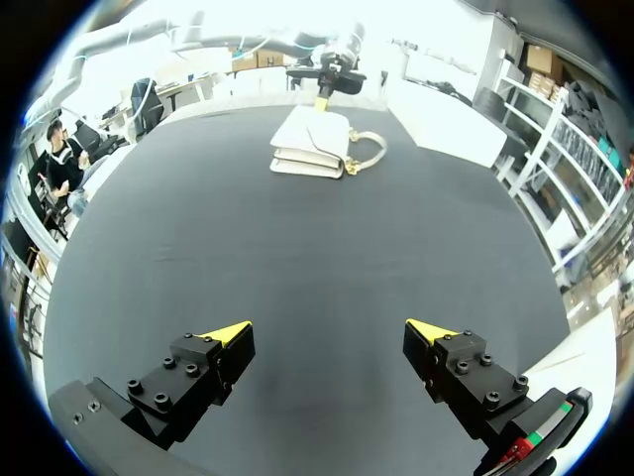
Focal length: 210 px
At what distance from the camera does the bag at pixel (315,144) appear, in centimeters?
34.0 centimeters
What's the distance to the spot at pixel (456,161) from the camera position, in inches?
19.6 inches
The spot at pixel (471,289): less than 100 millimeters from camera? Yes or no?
No
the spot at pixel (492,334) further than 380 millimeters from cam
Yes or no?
No
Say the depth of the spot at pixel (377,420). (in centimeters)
15.8 centimeters
